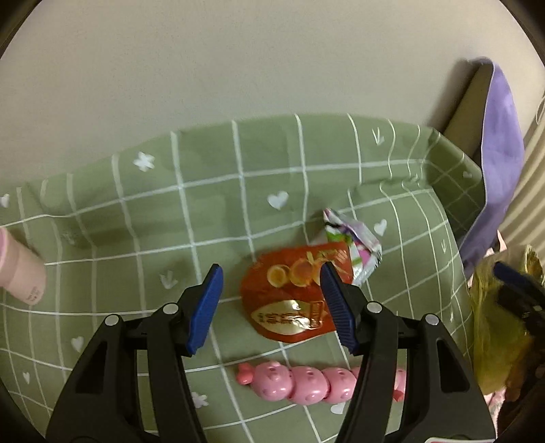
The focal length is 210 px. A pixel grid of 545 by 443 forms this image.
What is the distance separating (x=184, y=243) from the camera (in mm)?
157

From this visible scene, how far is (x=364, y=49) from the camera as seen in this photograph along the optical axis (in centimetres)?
11.7

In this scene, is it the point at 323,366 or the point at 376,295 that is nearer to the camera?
the point at 323,366

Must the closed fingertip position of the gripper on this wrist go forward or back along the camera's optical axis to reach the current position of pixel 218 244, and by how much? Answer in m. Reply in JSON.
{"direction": "forward", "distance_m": 0.032}

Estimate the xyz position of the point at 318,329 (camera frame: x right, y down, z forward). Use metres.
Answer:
(0.033, 0.075, 0.126)

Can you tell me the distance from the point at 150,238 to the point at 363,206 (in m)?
0.184

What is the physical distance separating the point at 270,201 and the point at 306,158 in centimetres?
4.2

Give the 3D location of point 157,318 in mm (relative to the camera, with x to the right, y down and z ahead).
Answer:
(-44, 39, 66)

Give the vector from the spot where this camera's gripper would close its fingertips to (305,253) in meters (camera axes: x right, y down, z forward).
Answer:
(0.024, -0.011, 0.010)

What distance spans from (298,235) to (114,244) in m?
0.157

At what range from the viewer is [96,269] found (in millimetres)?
127

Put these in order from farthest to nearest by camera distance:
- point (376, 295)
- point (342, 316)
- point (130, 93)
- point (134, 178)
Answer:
point (376, 295)
point (134, 178)
point (130, 93)
point (342, 316)

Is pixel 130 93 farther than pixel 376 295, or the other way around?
pixel 376 295

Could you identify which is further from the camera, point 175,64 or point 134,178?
point 134,178

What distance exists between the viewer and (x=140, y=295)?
0.130 m

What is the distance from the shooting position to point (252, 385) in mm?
100

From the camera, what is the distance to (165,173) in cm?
13.8

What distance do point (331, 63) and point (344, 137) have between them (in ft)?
0.207

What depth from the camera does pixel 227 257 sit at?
0.162m

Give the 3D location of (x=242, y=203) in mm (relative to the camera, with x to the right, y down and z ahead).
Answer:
(-21, -11, 157)

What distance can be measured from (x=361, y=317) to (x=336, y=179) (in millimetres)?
113

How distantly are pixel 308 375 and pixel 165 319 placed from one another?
100mm

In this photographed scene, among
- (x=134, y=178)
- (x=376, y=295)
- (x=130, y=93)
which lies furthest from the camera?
(x=376, y=295)

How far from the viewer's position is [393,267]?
17.5 cm

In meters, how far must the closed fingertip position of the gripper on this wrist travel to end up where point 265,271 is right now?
0.009

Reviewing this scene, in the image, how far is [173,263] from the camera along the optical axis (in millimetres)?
151

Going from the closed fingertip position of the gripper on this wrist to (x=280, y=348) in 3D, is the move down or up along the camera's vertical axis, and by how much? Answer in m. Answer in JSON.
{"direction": "down", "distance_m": 0.063}
